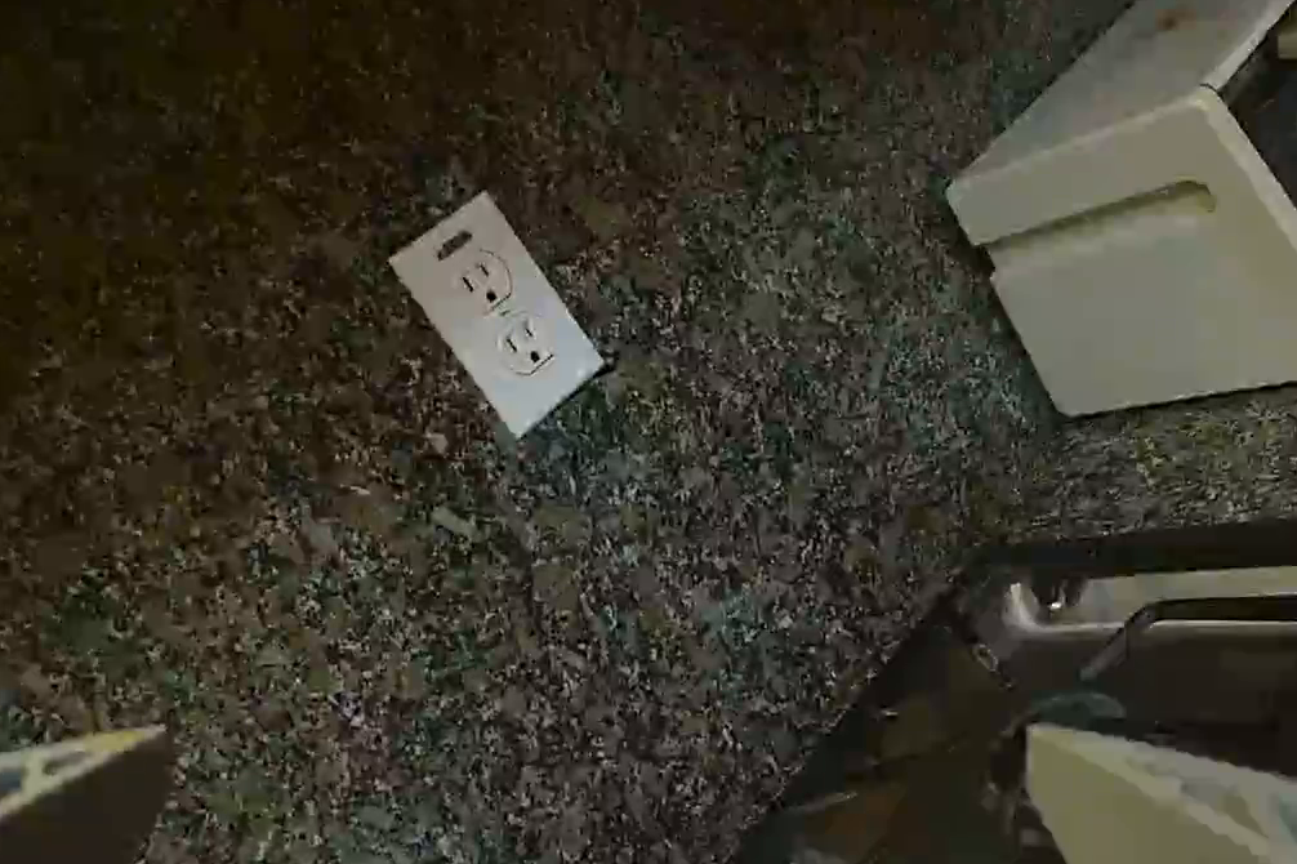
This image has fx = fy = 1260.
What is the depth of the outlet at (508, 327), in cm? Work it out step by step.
Physical size ≈ 11.1 cm
Edge pixels: (436, 225), (560, 401)
Size in pixels = √((560 - 436)² + (401 - 225)²) = 215 px
Depth = focal length · physical size / size in pixels = 1260 · 11.1 / 215 = 65.1 cm
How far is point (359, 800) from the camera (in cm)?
57.9
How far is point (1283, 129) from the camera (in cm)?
66.7
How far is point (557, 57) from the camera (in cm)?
68.7
